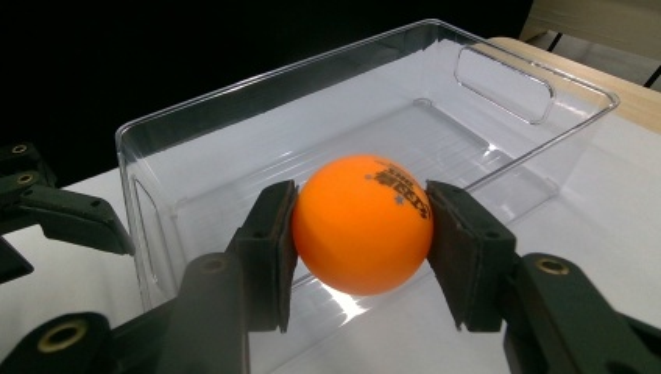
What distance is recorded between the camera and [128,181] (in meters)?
0.174

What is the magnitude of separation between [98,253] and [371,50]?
253 mm

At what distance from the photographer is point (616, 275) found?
19.5 cm

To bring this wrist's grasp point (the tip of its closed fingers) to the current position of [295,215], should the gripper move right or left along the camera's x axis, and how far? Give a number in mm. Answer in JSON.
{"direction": "left", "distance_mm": 18}

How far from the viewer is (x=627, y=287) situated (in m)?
0.189

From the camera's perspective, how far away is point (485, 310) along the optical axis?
0.072 metres

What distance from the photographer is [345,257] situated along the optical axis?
3.07 inches

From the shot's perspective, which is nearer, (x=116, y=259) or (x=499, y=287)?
(x=499, y=287)

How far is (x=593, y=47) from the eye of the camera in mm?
1627

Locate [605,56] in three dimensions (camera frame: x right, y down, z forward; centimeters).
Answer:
(127.4, -59.8, 155.3)

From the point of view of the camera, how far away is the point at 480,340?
178mm

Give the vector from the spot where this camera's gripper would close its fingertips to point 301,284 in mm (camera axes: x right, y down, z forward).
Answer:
(-19, 29, 12)

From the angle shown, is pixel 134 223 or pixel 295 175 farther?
pixel 295 175

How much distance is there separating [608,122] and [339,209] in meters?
0.319

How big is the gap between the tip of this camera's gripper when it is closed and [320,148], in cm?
18.7

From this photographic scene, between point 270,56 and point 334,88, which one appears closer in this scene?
point 334,88

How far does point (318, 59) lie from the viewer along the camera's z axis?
24.8 centimetres

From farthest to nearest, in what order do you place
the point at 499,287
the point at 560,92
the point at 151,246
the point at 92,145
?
the point at 92,145 → the point at 560,92 → the point at 151,246 → the point at 499,287

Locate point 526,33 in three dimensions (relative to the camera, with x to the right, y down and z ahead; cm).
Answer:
(97.4, -75.9, 166.8)

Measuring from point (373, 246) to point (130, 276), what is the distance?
21.1 cm

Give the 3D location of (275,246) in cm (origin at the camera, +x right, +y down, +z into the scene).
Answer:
(-1.1, 1.3, 7.1)

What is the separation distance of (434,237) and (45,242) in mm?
291

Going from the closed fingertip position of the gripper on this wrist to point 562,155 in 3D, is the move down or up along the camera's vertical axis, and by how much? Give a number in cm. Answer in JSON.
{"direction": "up", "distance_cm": 2.4}

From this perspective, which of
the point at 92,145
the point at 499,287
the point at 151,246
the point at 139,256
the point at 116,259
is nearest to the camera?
the point at 499,287

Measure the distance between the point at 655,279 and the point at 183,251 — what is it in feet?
0.945

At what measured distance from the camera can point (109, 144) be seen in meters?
0.647

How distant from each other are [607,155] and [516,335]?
268 millimetres
